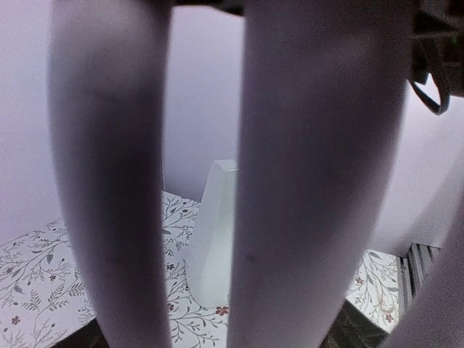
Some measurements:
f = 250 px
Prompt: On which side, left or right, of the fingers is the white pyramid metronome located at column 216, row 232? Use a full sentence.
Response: With the gripper as reference, the white pyramid metronome located at column 216, row 232 sits to the left.

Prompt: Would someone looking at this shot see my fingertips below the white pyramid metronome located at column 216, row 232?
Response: Yes.

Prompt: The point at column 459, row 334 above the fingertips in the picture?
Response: No.

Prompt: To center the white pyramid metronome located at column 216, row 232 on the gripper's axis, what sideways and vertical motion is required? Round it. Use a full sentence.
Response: The sideways and vertical offset from the gripper's axis to the white pyramid metronome located at column 216, row 232 is 1 inch to the left and 4 inches down.

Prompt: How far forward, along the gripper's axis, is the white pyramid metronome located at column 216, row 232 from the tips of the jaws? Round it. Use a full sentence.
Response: The fingertips would draw level with the white pyramid metronome located at column 216, row 232 after a forward move of 7 inches.

